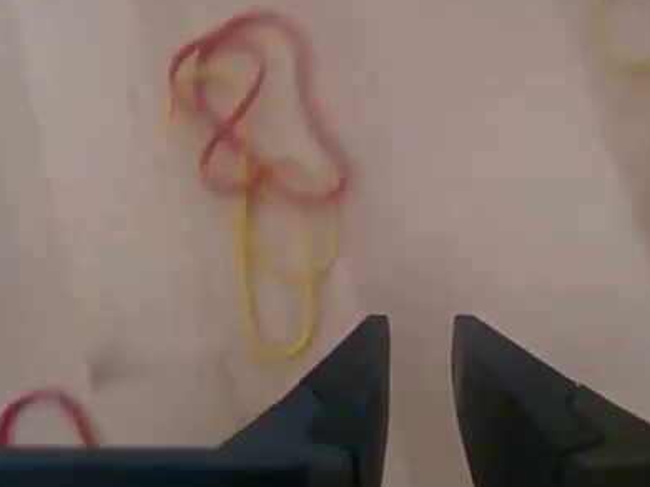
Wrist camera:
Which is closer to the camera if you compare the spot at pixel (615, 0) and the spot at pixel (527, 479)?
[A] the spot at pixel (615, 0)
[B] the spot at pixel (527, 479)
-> B
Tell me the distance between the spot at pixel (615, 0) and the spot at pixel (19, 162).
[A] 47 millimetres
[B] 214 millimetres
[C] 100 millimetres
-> B
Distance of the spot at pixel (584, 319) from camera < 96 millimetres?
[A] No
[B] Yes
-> A
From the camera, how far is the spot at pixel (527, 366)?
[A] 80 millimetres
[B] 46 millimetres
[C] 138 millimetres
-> A
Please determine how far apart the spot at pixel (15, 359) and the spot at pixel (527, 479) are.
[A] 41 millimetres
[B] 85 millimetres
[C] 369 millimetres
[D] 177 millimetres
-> D
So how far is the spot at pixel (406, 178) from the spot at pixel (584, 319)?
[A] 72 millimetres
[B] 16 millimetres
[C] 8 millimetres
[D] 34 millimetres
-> A
